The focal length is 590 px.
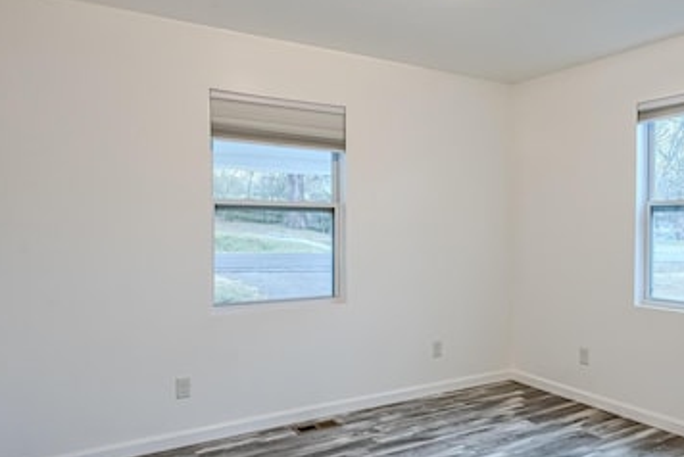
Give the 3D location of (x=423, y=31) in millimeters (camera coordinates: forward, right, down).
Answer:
(3615, 517, -1212)

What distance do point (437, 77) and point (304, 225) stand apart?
1.55 metres

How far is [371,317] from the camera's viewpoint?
4241 millimetres

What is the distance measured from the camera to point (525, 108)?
184 inches

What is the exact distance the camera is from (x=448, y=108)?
4.55 meters

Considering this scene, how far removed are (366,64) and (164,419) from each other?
103 inches

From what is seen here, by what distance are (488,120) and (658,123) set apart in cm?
141

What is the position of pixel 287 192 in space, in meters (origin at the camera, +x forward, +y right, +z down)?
(4.08, -0.34, -0.24)

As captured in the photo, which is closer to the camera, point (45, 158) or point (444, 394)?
point (45, 158)

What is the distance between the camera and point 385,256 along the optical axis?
430 centimetres

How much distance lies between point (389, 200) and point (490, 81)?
1.39 metres

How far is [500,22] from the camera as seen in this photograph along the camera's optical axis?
11.0 feet

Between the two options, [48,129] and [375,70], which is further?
[375,70]

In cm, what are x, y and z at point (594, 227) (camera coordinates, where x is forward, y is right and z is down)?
(399, 181, -1)

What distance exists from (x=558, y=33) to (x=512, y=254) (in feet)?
6.41

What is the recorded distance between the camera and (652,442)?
3286mm

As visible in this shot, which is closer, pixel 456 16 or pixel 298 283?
pixel 456 16

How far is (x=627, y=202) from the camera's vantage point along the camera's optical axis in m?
3.74

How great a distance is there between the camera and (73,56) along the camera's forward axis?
11.2 feet

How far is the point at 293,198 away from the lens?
409 cm

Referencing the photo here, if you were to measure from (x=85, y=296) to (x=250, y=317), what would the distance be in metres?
0.91
